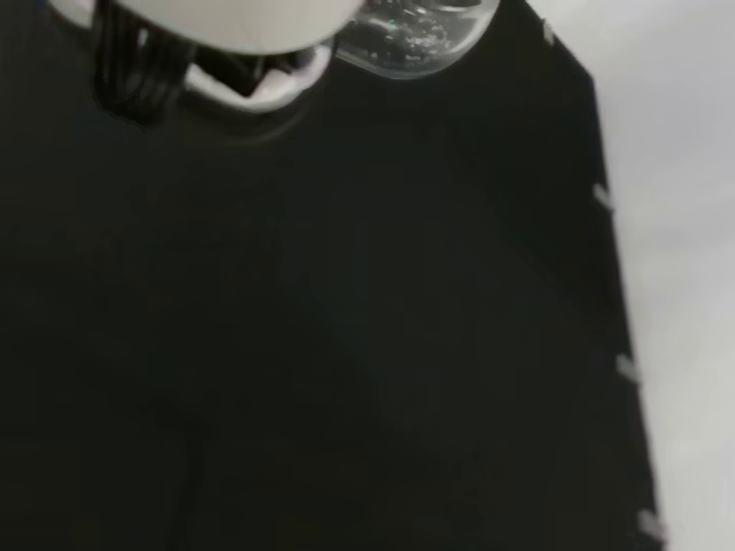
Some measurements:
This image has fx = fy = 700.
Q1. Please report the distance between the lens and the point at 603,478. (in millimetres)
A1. ~653 millimetres

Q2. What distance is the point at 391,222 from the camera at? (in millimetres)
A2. ~570 millimetres

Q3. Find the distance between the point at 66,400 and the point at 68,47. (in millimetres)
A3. ~205 millimetres

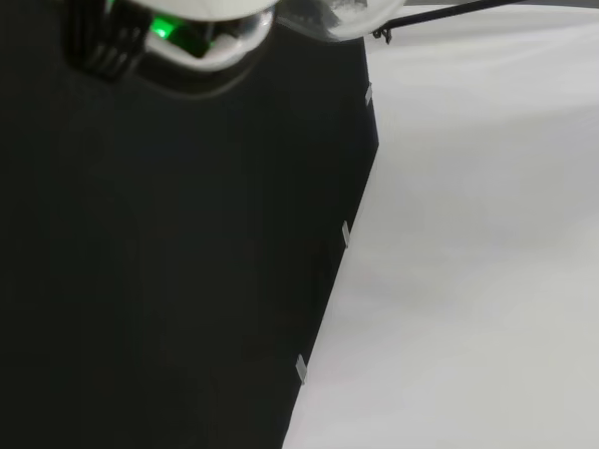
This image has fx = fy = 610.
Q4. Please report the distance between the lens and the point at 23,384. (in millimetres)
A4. ~376 millimetres

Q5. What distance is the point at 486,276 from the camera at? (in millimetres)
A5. ~895 millimetres

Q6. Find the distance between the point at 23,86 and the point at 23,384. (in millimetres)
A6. ~178 millimetres

